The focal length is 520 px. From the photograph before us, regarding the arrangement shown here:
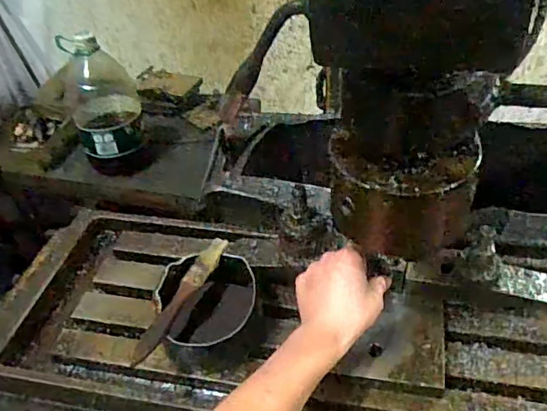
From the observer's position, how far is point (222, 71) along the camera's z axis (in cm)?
180.4

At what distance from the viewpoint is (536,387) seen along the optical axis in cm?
47.6

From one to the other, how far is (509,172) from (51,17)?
6.095 ft

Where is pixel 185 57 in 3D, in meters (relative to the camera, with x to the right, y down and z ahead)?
(-0.296, -0.503, 1.787)

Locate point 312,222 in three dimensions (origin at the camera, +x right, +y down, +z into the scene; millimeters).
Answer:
(39, 17, 523)

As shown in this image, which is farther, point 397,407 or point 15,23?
point 15,23

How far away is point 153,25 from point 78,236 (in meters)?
1.307

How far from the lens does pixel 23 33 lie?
2.030 meters

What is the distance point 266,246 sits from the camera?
581 millimetres

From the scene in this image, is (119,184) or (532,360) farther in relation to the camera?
(119,184)

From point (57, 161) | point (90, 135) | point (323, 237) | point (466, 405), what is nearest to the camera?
point (466, 405)

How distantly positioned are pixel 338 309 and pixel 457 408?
14.6cm

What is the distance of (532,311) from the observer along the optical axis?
0.527m

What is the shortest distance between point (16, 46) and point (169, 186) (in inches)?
37.88

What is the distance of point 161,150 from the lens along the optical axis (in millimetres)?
1547

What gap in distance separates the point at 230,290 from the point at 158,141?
1.036 m

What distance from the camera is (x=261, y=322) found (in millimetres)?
538

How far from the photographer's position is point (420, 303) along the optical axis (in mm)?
532

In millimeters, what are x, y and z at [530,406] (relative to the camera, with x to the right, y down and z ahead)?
(232, 181, 460)

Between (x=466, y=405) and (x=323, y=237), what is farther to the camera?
(x=323, y=237)

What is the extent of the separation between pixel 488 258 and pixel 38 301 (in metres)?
0.495

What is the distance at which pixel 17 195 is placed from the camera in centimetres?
161.5

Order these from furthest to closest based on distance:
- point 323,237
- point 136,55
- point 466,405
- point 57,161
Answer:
point 136,55 → point 57,161 → point 323,237 → point 466,405
